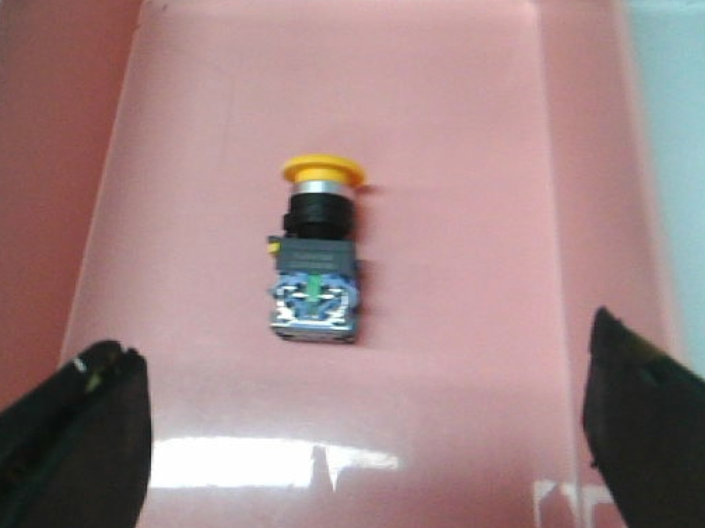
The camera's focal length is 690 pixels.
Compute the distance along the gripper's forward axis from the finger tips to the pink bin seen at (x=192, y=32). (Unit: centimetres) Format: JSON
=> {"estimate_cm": 28.4}
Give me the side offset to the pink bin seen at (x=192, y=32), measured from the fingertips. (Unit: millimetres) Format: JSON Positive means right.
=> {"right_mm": -90}
